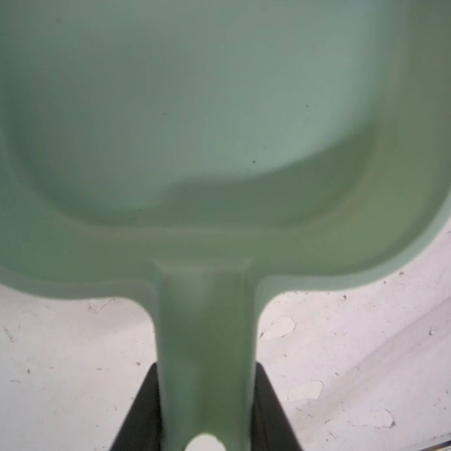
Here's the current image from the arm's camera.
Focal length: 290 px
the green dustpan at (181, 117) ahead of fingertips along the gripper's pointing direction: 4cm
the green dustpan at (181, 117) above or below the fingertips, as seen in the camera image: above
